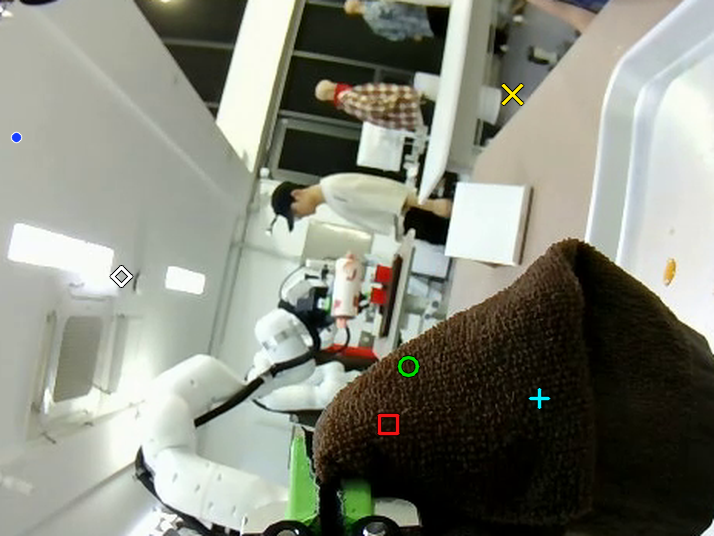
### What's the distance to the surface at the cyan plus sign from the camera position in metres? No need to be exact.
0.1

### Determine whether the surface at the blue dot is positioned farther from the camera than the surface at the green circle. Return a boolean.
true

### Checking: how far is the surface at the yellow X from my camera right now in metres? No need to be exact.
3.6

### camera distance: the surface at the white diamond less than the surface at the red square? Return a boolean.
false

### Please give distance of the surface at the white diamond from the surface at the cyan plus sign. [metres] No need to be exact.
3.7

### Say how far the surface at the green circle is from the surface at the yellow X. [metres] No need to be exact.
3.8

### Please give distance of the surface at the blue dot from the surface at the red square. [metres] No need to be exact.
2.5

